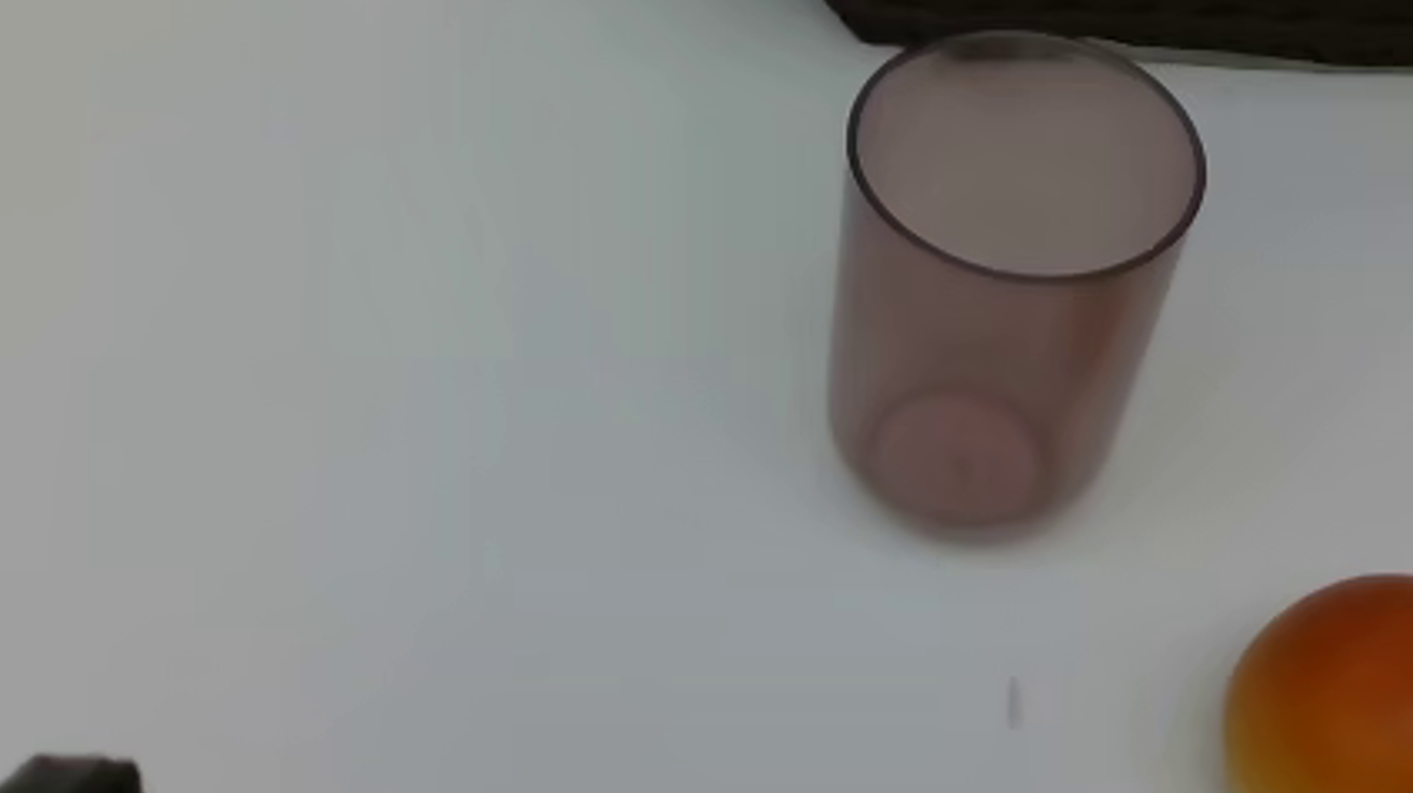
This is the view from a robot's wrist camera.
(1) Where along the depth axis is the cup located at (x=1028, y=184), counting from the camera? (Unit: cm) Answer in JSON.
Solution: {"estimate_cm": 43.7}
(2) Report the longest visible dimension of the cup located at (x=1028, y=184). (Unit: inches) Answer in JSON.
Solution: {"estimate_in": 4.3}
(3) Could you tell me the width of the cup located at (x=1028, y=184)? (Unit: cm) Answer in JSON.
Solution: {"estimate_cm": 6.4}
